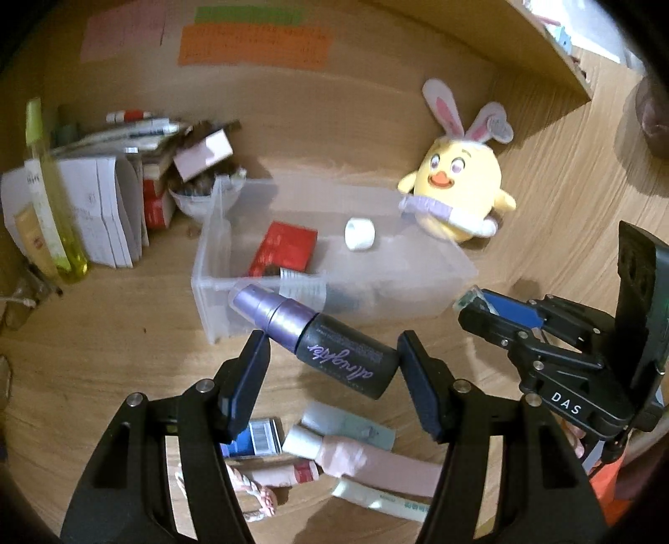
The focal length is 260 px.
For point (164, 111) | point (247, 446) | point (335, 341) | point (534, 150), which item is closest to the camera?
point (335, 341)

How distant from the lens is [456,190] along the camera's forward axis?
1.111ft

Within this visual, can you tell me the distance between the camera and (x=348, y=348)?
10.7 cm

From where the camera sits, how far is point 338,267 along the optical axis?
311 millimetres

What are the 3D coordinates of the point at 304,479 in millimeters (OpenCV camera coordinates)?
(-20, 137, 128)

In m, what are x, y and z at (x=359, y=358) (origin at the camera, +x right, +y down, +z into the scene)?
(0.011, 0.037, 0.105)

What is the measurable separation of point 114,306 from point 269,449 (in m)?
0.208

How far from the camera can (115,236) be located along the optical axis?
7.81 inches

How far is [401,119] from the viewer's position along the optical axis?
37.2 centimetres

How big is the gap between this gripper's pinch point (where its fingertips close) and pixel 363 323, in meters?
0.126

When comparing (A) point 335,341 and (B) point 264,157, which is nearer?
(A) point 335,341

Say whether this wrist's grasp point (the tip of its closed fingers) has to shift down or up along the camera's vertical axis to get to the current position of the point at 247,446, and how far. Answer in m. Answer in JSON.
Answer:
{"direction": "down", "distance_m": 0.087}

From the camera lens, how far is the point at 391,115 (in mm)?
363

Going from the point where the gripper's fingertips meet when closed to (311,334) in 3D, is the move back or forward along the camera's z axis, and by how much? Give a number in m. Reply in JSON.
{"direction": "back", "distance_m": 0.021}

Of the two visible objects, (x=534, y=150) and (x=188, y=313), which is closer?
(x=188, y=313)

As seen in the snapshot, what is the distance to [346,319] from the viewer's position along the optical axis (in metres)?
0.239

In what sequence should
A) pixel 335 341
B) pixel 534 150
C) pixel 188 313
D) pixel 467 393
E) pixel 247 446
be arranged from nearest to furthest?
1. pixel 467 393
2. pixel 335 341
3. pixel 247 446
4. pixel 188 313
5. pixel 534 150

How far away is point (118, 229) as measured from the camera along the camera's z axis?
7.63 inches

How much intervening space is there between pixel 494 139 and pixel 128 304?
602mm

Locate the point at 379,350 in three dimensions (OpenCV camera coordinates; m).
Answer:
(0.020, 0.034, 0.107)

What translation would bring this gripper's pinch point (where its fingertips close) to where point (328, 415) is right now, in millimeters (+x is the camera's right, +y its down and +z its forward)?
(-4, 70, 37)

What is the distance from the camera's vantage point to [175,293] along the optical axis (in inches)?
8.98

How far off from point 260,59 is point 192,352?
1.191 ft

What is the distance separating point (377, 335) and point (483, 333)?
11.8cm

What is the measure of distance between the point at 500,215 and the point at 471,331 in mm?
338

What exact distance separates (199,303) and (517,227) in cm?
46.1

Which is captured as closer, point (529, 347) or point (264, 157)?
point (529, 347)
